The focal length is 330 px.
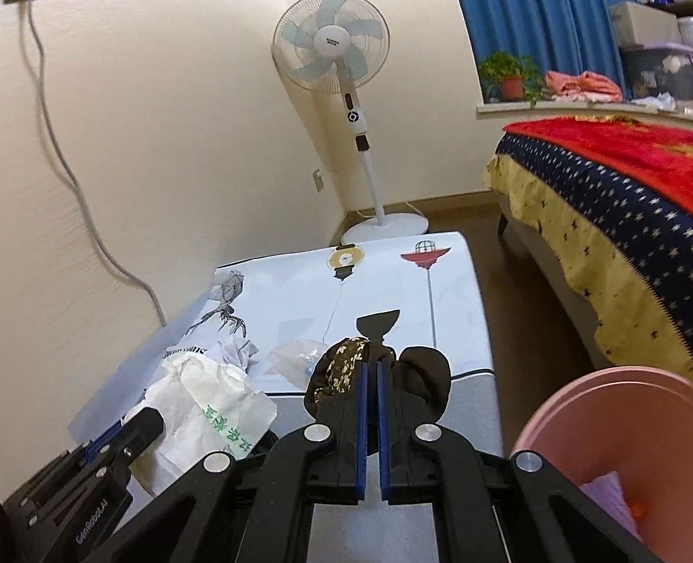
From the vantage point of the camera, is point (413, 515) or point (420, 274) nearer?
point (413, 515)

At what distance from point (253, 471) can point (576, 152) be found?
2.166 feet

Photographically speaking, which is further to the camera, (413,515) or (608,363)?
(608,363)

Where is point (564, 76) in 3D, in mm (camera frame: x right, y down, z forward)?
(1234, -1222, 1286)

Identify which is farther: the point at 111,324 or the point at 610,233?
the point at 111,324

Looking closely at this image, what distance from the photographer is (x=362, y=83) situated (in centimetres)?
111.2

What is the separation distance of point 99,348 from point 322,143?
53.13 inches

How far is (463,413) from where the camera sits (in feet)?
0.806

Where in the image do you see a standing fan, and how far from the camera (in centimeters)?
[338, 61], 102.9 centimeters

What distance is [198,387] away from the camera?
0.203m

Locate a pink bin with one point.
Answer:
(650, 463)

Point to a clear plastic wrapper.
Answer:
(296, 357)

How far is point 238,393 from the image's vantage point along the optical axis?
0.707 ft

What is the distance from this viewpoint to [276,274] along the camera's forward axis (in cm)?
58.0

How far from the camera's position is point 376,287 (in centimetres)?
46.2

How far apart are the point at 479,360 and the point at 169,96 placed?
71.4 centimetres

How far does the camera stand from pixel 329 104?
138.1 centimetres

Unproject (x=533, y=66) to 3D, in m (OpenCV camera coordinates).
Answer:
(1.008, -1.225, 1.288)

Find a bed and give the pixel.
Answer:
[662,219]

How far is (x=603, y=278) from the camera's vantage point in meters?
0.374

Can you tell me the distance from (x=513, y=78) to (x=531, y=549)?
190.2cm
